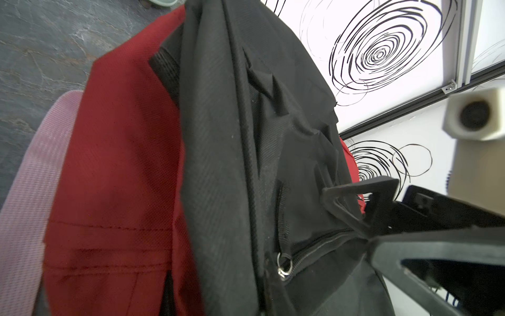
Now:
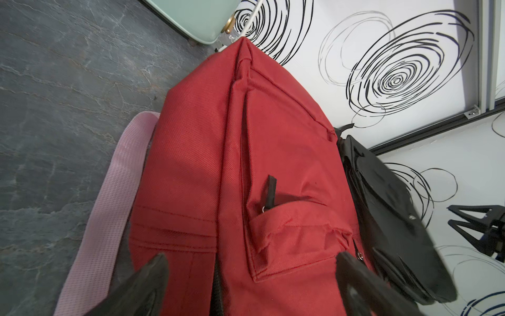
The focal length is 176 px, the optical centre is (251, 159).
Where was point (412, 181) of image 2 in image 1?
[391, 157]
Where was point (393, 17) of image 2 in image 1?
out of view
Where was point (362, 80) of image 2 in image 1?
[345, 54]
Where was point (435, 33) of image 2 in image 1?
[419, 1]
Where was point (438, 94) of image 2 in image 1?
[418, 68]
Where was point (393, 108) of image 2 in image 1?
[375, 85]
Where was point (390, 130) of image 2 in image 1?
[372, 107]
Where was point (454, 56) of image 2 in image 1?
[436, 27]
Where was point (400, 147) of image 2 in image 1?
[381, 125]
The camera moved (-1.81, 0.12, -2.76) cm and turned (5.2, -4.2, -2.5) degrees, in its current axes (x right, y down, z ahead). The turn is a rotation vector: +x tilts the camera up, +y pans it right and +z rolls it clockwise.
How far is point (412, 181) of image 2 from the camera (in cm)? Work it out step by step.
In image 1: (391, 157)
Lens distortion: small
Without the rotation = (391, 157) rotated by (-5.2, 4.2, 2.5) degrees = (414, 180)
Parallax in x = 414 - 412 = 2 px, too small to triangulate
Depth ~ 71.8 cm
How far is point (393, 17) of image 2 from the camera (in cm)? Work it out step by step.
In image 1: out of view, so can't triangulate
Depth ~ 43.0 cm
